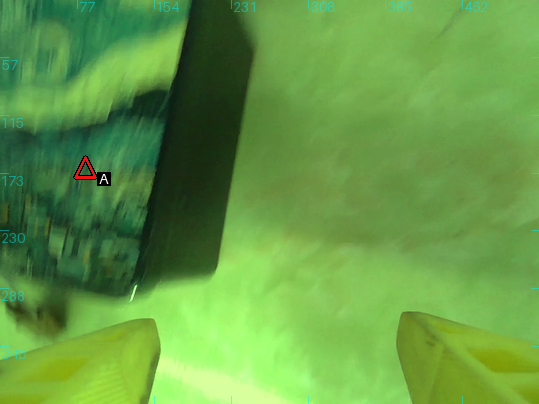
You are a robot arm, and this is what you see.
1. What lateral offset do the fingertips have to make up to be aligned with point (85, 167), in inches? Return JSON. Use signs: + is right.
{"right_in": -3.3}
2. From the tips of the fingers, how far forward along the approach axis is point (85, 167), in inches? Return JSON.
{"estimate_in": 2.6}
